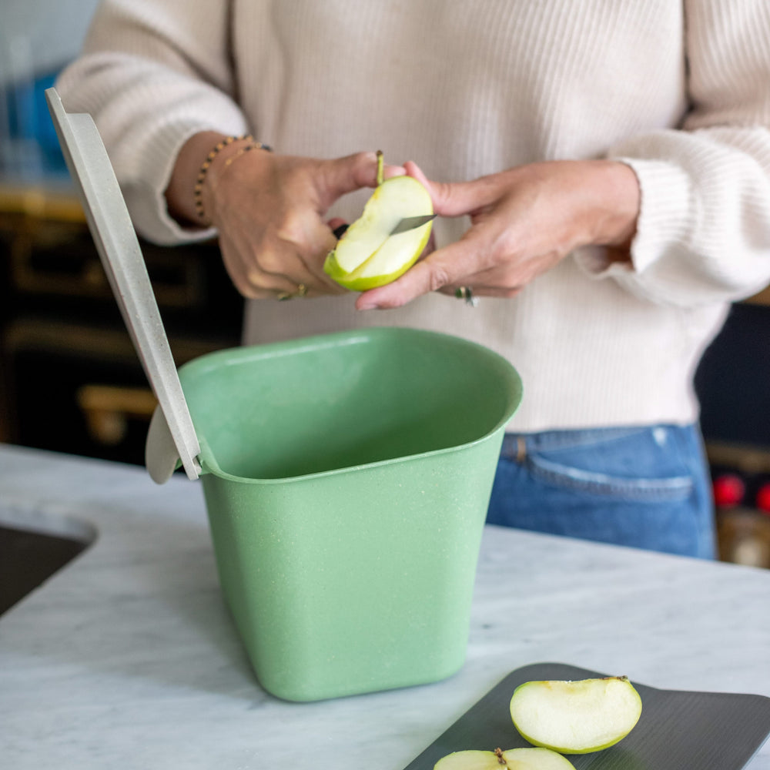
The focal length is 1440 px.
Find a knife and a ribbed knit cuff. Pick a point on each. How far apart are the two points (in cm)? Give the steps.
Knife: pixel (397, 229), depth ≈ 88.2 cm
Ribbed knit cuff: pixel (651, 220), depth ≈ 98.0 cm
Gap across the image ≈ 17.4 cm
Depth gap = 98.0 − 88.2 = 9.8 cm
Total distance = √(gap across the image² + depth gap²) = √(17.4² + 9.8²) = 20.0 cm
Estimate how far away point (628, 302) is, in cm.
111.1
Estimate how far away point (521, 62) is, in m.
1.037
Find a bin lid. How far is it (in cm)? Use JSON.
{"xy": [128, 285], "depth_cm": 74.4}
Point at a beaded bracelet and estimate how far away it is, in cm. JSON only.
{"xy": [227, 163], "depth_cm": 99.5}
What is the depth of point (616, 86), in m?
1.047
